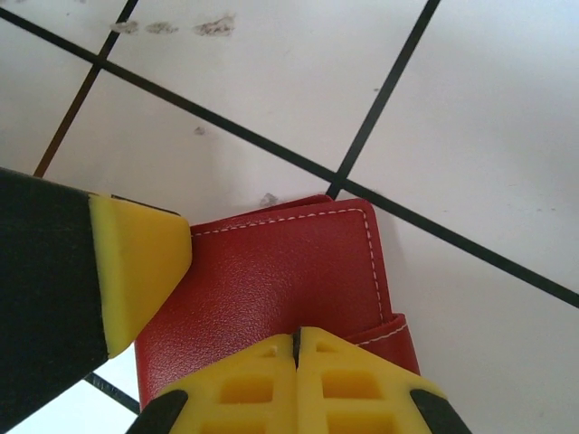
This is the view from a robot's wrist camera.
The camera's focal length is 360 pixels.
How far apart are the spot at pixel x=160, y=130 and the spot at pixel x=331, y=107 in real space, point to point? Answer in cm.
6.1 cm
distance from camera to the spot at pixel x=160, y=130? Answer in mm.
127 mm
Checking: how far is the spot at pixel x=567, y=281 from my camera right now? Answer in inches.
4.2 in
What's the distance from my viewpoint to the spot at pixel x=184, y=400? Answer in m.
0.061 m
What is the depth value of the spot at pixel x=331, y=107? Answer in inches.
4.7 in
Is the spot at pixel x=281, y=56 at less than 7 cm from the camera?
no
